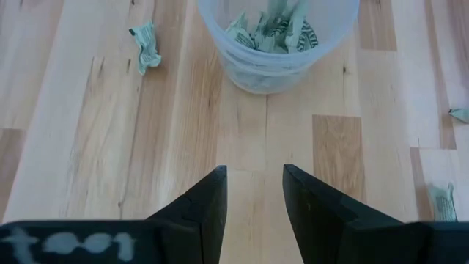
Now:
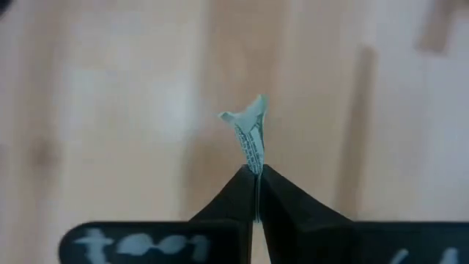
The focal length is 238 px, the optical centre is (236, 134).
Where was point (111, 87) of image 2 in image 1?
[254, 183]
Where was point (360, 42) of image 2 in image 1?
[409, 143]
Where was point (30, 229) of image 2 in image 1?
out of view
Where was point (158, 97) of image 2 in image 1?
hidden
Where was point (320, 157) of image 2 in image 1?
[405, 218]
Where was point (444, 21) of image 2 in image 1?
[449, 129]
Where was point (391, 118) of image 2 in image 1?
[441, 187]
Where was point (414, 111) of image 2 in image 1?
[452, 181]
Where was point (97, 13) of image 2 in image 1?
[240, 133]
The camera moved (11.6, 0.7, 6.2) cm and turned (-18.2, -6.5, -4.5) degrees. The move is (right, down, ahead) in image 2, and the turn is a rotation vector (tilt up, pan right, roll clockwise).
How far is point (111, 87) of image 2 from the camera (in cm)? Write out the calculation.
In image 1: (254, 183)
Lens distortion: small
With the camera's turn undone = (254, 183) rotated by (18.2, 6.5, 4.5) degrees = (280, 109)
Shift in x = 280 - 111 = 169 px
Pixels from centre = 280 - 236 = 44 px
Depth = (focal length · move right - pixels from centre · move ahead) / shift = (238 · 11.6 - 44 · 6.2) / 169 = (2760.8 - 272.8) / 169 = 2488 / 169 = 14.7 cm
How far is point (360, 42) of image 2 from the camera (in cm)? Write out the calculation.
In image 1: (409, 143)
Lens distortion: small
With the camera's turn undone = (409, 143) rotated by (18.2, 6.5, 4.5) degrees = (463, 80)
Shift in x = 463 - 360 = 103 px
Pixels from centre = 463 - 236 = 227 px
Depth = (focal length · move right - pixels from centre · move ahead) / shift = (238 · 11.6 - 227 · 6.2) / 103 = (2760.8 - 1407.4) / 103 = 1353.4 / 103 = 13.1 cm
